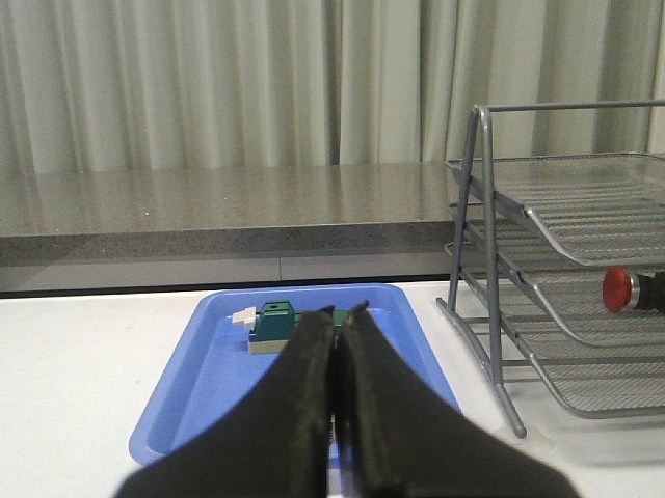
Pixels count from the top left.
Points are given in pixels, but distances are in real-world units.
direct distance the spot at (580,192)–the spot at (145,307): 57.8cm.
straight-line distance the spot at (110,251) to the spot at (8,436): 32.8cm.
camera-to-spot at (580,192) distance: 60.4cm.
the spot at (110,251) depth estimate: 73.9cm.
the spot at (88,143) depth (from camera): 126.9cm.
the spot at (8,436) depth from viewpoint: 44.9cm.
